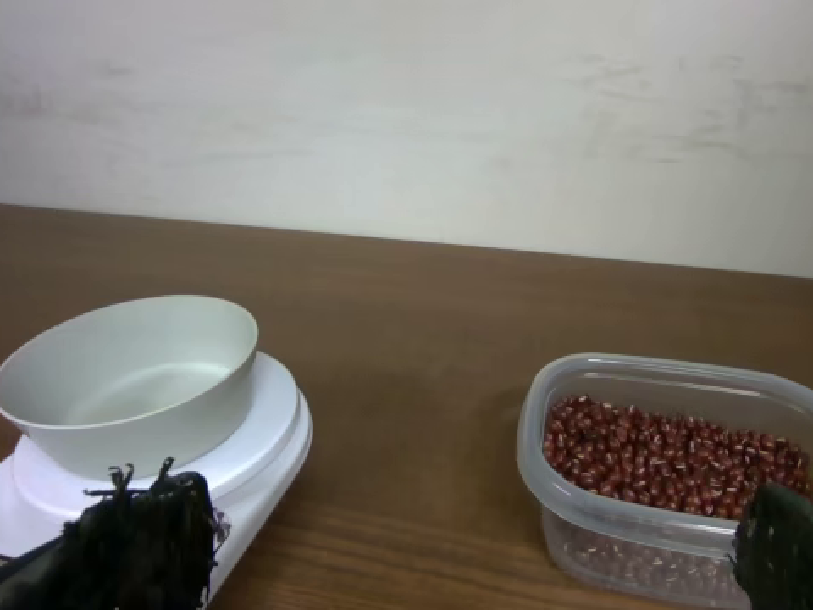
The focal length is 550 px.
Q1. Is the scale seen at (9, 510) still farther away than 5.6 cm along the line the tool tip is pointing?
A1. yep

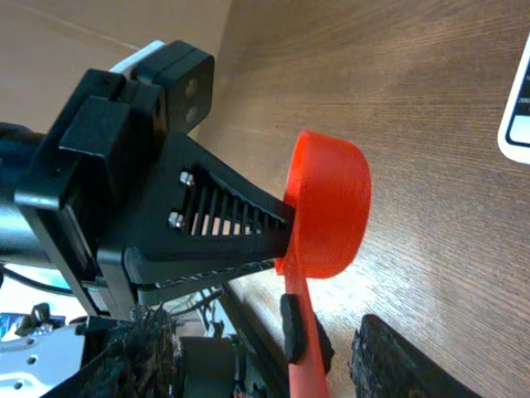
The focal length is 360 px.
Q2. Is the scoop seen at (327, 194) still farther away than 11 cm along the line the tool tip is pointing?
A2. nope

